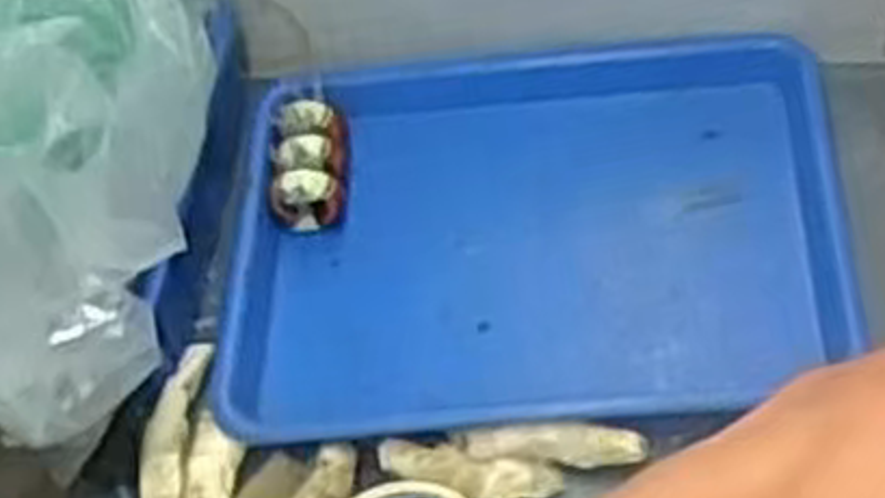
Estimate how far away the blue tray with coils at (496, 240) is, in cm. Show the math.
Edge pixels: (230, 269), (848, 219)
Actual size ≈ 34.1 cm
Apparent size = √((848 - 230)² + (269 - 219)²) = 620 px
Focal length ≈ 1600 px
Distance = focal length · actual size / apparent size = 1600 · 34.1 / 620 = 88.0 cm
